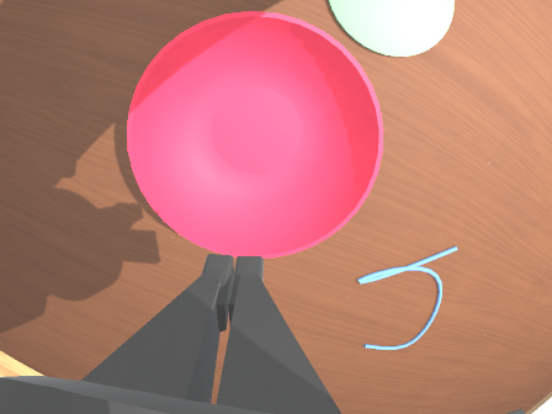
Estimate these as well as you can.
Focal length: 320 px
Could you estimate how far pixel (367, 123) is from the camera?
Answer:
0.189 metres
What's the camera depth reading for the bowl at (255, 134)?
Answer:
0.225 metres
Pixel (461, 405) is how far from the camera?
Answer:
0.437 metres
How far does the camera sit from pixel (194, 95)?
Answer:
0.205 metres
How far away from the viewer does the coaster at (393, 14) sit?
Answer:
0.185 metres
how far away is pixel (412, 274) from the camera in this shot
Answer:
0.288 metres
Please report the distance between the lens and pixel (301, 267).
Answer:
0.282 metres
